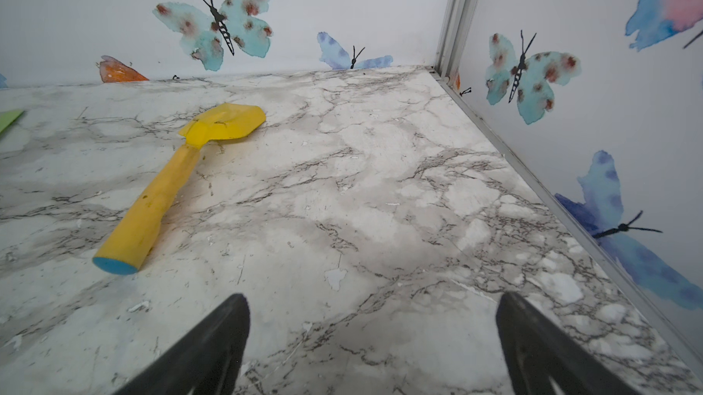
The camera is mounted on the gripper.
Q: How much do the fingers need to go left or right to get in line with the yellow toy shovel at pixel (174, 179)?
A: Close to 16cm to the left.
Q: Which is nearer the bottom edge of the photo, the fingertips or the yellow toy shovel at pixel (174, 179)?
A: The fingertips are closer to the bottom edge than the yellow toy shovel at pixel (174, 179).
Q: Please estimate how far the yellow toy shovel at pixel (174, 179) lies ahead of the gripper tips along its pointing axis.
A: 12cm forward.
